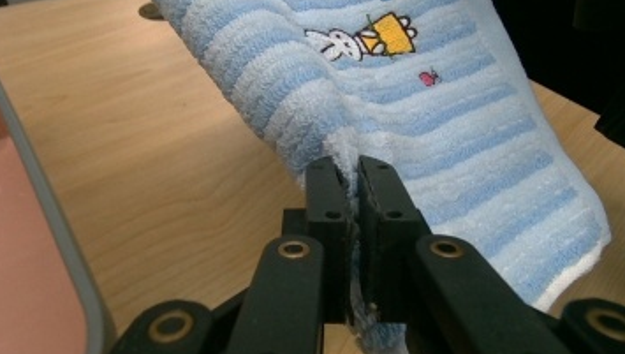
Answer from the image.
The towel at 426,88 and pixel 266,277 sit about 5.7 inches from each other.
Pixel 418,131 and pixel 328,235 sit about 4.3 inches from each other.
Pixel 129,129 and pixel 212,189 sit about 3.5 inches from each other.
